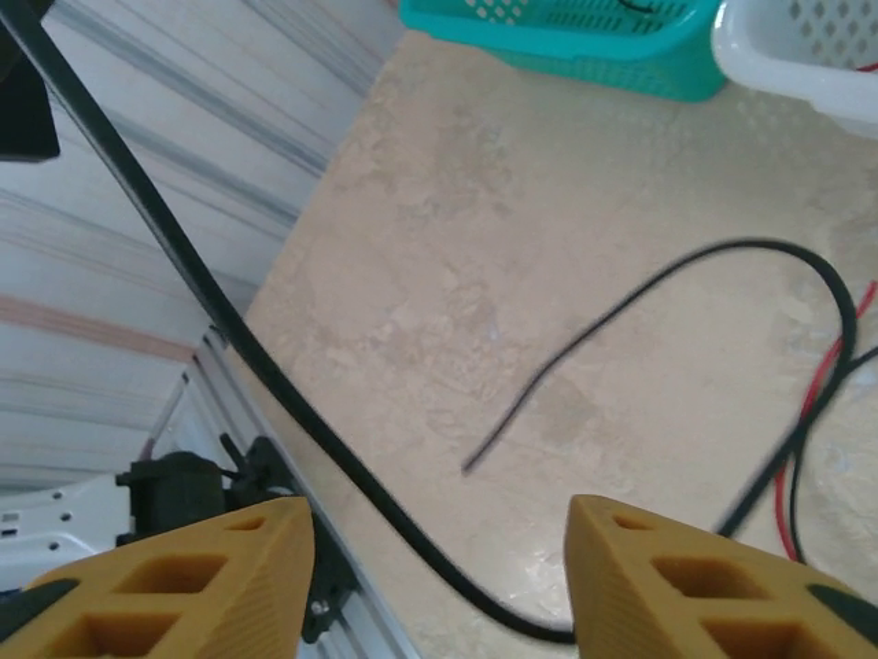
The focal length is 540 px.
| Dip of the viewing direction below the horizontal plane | 47° |
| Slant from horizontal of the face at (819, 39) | 77° |
